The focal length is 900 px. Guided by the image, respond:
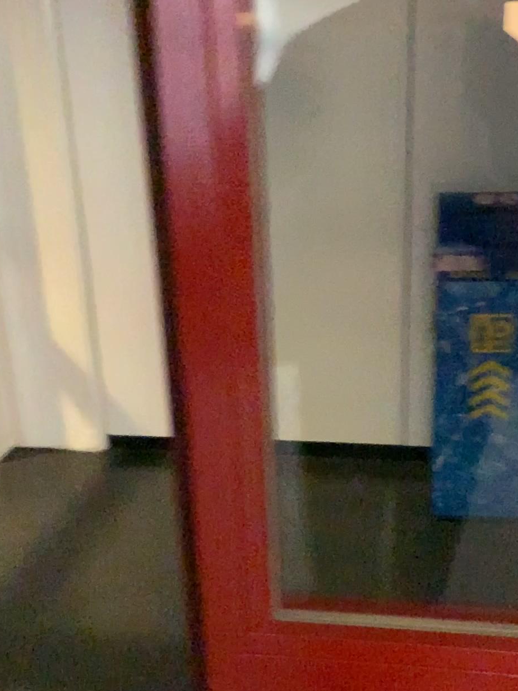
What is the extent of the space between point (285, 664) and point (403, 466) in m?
2.72

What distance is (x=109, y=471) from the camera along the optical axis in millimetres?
3585

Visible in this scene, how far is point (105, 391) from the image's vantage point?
146 inches

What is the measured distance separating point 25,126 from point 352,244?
223 centimetres

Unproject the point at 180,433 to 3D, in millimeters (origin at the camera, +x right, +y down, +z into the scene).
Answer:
(-61, 69, 701)

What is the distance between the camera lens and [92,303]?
11.9 ft

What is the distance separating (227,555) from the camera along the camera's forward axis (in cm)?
71

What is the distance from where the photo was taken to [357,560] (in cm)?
283

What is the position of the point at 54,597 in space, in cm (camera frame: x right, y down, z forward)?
(-62, 77, 272)

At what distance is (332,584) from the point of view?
107 inches

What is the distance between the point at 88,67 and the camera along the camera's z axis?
10.9ft

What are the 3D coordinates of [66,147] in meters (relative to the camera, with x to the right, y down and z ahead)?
(-0.71, -0.74, 3.44)

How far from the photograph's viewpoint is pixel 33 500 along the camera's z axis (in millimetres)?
3368

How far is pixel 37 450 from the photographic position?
3829 millimetres
